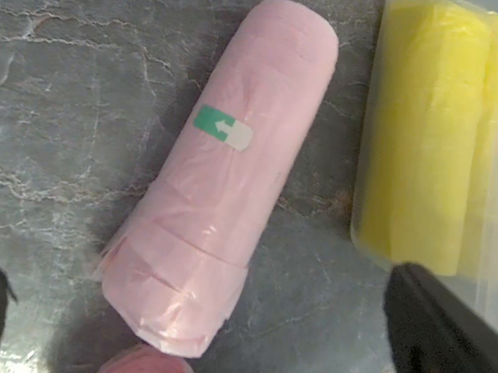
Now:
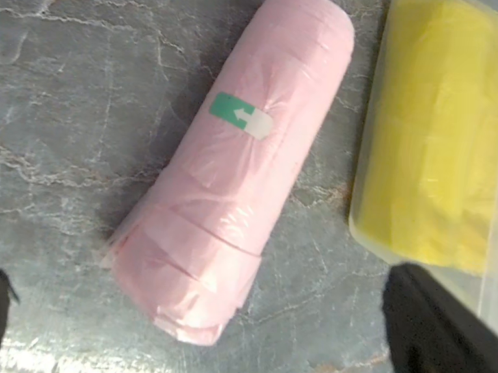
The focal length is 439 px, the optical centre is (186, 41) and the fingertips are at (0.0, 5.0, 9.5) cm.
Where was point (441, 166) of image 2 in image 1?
[441, 172]
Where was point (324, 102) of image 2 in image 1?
[307, 111]
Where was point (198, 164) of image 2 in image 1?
[180, 176]
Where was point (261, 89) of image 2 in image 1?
[241, 100]
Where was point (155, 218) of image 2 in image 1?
[140, 231]
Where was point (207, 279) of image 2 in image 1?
[189, 291]
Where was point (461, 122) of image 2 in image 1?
[459, 126]
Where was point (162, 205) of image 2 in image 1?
[147, 218]
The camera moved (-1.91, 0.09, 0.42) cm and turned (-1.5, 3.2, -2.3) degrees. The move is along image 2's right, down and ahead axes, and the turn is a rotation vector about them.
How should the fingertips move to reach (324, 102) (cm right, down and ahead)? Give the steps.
Match in image 1: (307, 111)
Lens distortion: small
Without the rotation = (307, 111) rotated by (1.5, -3.2, 2.3) degrees = (278, 103)
Parallax in x = 278 - 324 = -46 px
Pixels from centre = 278 - 186 = 92 px
Depth = (focal length · move right - pixels from centre · move ahead) / parallax = (439 · (-1.91) - 92 · 0.42) / (-46) = (-838.49 - 38.64) / (-46) = -877.13 / (-46) = 19.1 cm
Right of the camera ≈ 6.0 cm
Down from the camera ≈ 2.5 cm
Offset = (right, down, depth) - fingertips = (6.0, 2.5, 19.1) - (0.0, 5.0, 9.5) = (6.0, -2.5, 9.6) cm
Between the fingers? no
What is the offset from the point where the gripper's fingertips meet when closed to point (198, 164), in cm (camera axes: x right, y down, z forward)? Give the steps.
Match in image 1: (180, 176)
Lens distortion: small
Without the rotation = (180, 176) rotated by (1.5, -3.2, 2.3) degrees = (150, 163)
Parallax in x = 150 - 198 = -48 px
Pixels from centre = 150 - 186 = -36 px
Depth = (focal length · move right - pixels from centre · move ahead) / parallax = (439 · (-1.91) - (-36) · 0.42) / (-48) = (-838.49 - (-15.12)) / (-48) = -823.37 / (-48) = 17.2 cm
Right of the camera ≈ 0.4 cm
Down from the camera ≈ 4.5 cm
Offset = (right, down, depth) - fingertips = (0.4, 4.5, 17.2) - (0.0, 5.0, 9.5) = (0.4, -0.5, 7.7) cm
Between the fingers? no
